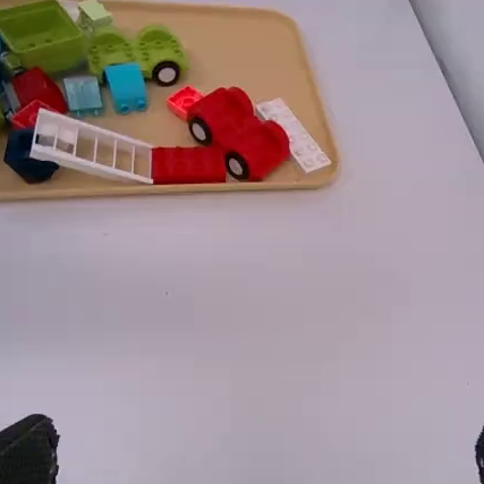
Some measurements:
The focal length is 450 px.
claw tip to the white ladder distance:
35.6cm
